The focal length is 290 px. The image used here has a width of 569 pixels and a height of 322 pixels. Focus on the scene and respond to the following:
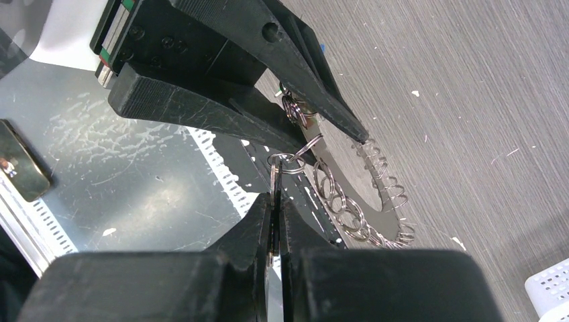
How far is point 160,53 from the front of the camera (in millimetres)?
123

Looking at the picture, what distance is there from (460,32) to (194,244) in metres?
0.51

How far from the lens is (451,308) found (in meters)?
0.03

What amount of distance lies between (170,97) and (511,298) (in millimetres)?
555

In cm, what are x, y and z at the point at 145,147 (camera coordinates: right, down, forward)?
(-22.6, -2.9, 48.2)

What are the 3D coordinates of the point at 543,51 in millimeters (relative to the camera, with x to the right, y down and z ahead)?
(329, -143, 361)

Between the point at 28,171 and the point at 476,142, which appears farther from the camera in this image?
the point at 28,171

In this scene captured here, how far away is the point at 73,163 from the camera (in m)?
0.51

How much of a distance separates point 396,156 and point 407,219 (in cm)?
10.0

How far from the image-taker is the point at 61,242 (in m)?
0.56

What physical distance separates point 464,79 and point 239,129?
367 mm

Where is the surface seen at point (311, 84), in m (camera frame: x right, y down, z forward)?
(0.015, -0.039, 0.140)

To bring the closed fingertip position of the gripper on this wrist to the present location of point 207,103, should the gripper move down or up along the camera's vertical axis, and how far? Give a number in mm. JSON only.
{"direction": "up", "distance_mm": 46}

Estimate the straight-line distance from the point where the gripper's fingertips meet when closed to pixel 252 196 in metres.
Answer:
0.32

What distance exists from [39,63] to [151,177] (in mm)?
269

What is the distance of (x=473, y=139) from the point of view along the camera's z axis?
39.7 cm

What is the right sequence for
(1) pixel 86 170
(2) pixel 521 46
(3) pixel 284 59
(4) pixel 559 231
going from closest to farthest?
(3) pixel 284 59 → (2) pixel 521 46 → (4) pixel 559 231 → (1) pixel 86 170

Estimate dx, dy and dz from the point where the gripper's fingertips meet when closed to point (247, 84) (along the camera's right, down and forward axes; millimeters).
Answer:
(-17, -67, 28)

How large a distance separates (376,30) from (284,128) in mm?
306

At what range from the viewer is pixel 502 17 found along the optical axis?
14.18 inches

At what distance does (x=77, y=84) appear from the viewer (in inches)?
18.85

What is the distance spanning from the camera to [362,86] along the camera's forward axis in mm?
407

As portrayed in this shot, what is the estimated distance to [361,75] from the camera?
404mm

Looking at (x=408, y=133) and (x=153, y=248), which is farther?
(x=153, y=248)

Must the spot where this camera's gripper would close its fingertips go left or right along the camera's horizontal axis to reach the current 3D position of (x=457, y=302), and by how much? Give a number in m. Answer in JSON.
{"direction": "right", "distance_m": 0.022}

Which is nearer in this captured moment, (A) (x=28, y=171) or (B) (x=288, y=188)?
(B) (x=288, y=188)

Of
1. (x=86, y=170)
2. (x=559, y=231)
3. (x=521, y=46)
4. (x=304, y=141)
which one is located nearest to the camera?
(x=304, y=141)
